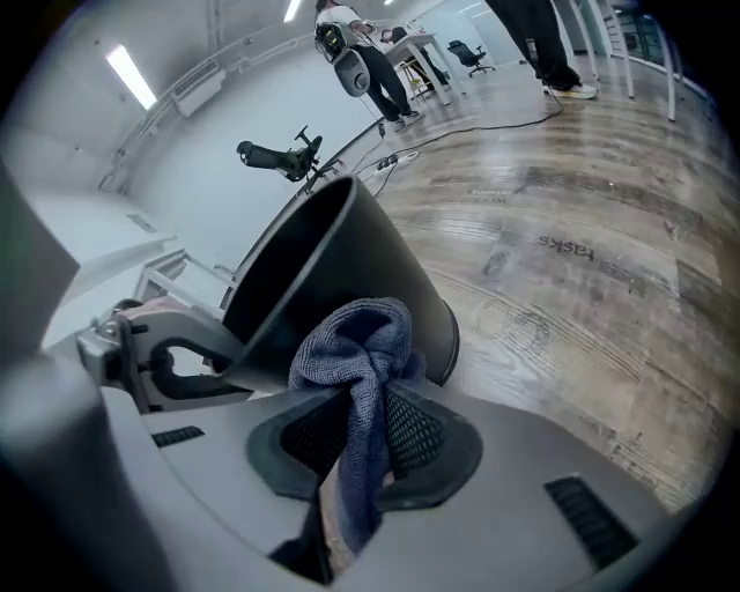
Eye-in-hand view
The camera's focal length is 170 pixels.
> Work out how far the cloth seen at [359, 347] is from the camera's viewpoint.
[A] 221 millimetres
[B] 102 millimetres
[B]
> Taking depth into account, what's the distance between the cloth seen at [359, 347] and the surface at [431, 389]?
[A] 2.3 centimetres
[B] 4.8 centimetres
[B]
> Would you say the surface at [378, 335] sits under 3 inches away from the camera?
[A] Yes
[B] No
[B]
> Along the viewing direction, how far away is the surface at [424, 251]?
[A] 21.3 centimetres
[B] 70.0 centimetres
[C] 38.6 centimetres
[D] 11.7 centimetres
[C]
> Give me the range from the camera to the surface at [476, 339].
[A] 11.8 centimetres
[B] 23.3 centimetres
[B]
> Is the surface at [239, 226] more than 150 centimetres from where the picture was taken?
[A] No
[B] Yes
[B]
